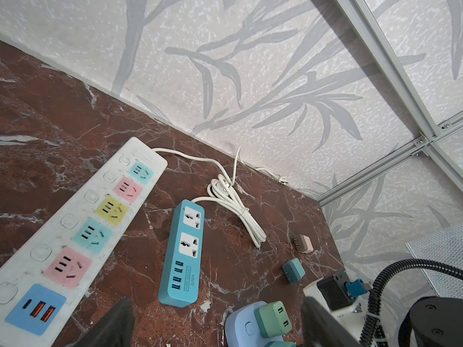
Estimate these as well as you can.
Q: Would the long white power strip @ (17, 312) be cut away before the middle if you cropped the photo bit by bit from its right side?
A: no
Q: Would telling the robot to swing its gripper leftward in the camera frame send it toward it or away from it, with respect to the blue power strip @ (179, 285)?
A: toward it
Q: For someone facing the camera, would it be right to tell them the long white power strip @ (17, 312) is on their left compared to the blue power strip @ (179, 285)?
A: no
